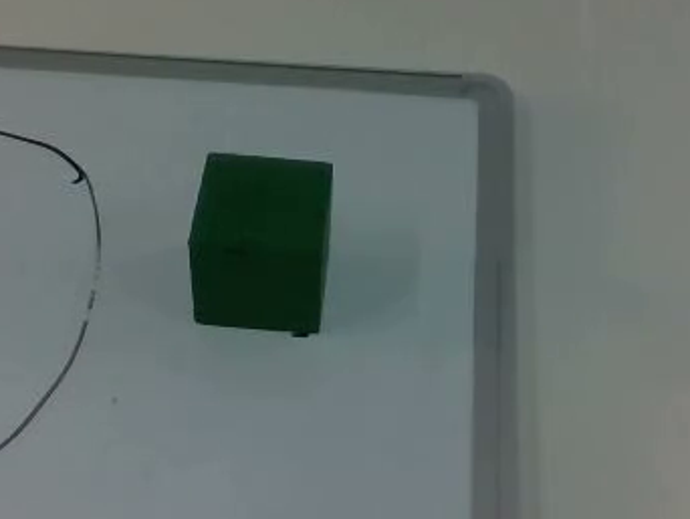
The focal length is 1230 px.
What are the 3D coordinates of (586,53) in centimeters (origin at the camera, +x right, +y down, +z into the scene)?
(11.9, -10.2, 62.0)

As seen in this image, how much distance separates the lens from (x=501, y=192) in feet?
1.789

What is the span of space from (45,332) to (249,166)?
0.341 feet

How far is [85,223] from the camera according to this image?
52.5 cm

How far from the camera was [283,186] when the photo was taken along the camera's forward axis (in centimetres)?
46.8

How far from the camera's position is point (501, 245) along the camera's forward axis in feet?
1.715

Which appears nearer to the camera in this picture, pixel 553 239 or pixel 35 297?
pixel 35 297

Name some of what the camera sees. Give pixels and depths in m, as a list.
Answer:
- green cube (259,243): 0.448 m

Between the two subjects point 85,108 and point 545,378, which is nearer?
point 545,378

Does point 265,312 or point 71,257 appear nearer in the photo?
point 265,312

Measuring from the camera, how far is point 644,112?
1.932ft

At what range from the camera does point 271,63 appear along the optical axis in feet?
1.983

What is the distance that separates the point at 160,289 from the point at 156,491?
9.8 centimetres

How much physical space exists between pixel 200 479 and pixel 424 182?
182 mm

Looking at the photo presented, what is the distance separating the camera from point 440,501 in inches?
17.01

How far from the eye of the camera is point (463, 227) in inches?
20.83

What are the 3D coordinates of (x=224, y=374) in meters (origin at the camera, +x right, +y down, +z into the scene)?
(-0.046, 0.044, 0.469)

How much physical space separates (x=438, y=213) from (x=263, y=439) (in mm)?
142
